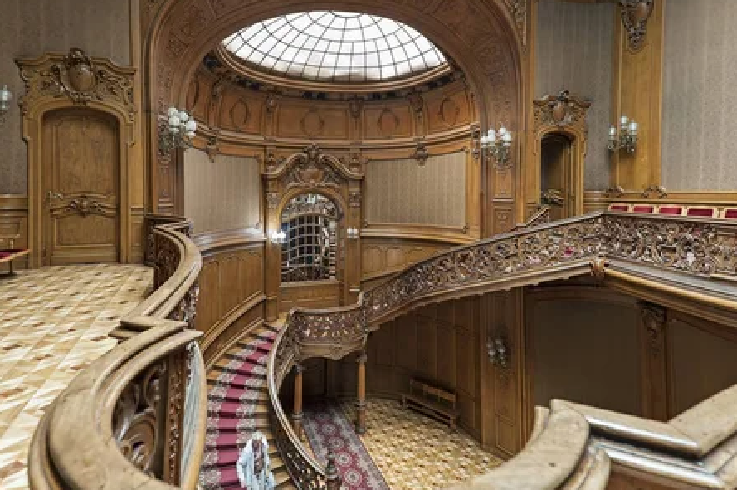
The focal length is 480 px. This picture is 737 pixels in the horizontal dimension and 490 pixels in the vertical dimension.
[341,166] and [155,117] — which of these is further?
[341,166]

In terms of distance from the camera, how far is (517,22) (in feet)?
33.0

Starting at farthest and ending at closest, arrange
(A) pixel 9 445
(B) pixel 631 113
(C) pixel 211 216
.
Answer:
(C) pixel 211 216
(B) pixel 631 113
(A) pixel 9 445

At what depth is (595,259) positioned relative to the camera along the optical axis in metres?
6.52

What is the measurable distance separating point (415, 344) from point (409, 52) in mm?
8142

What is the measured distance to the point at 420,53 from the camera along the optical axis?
13.4 m

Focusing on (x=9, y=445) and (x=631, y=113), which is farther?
(x=631, y=113)

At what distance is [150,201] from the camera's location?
8495 mm

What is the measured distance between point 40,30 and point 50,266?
3.58m

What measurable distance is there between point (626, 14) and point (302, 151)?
871 centimetres

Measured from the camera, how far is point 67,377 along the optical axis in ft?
11.3

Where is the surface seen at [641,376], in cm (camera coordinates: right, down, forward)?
(449, 215, 739)

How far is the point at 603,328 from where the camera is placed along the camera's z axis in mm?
8433

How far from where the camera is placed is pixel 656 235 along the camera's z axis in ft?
18.7

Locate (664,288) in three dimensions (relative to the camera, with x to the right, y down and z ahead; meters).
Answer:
(3.38, 0.49, 5.15)

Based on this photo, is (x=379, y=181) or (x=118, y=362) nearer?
(x=118, y=362)

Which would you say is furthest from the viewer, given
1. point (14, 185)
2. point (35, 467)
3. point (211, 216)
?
point (211, 216)

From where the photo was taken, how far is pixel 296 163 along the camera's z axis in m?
14.2

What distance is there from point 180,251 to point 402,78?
1088cm

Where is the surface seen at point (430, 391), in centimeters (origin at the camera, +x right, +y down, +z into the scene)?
(169, 390, 1252)

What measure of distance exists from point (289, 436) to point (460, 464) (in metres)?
4.14

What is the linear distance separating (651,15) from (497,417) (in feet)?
29.2

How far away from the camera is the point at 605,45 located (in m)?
10.2
